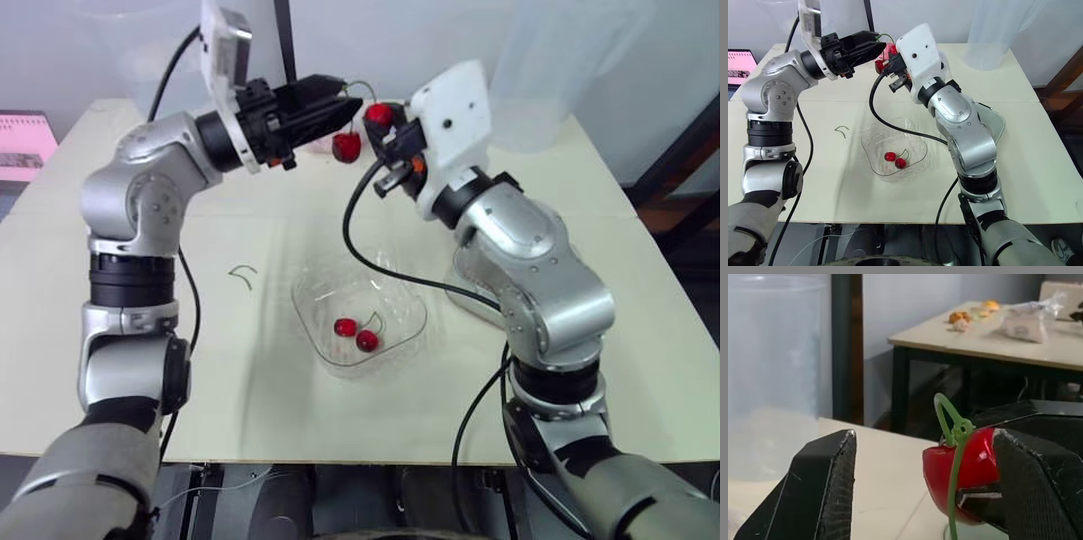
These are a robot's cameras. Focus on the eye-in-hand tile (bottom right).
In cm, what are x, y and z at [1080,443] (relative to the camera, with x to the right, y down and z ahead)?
(5.9, 1.2, 14.2)

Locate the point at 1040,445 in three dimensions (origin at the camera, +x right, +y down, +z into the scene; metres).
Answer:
(0.027, 0.008, 0.084)

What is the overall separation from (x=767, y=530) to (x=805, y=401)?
1.900ft

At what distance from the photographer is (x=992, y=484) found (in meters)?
0.11

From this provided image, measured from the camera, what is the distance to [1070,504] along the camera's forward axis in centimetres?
6.5

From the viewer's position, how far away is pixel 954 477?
10.6 cm

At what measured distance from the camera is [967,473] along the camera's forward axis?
0.11 m

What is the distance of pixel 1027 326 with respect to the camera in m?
1.42

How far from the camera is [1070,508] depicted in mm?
65

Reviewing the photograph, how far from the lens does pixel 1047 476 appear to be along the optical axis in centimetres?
7.2

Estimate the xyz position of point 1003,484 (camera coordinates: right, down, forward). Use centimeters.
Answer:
(2.1, 1.7, 9.3)

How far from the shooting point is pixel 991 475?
0.11m

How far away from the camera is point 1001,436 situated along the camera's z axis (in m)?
0.10

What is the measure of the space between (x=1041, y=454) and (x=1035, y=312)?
1.41m
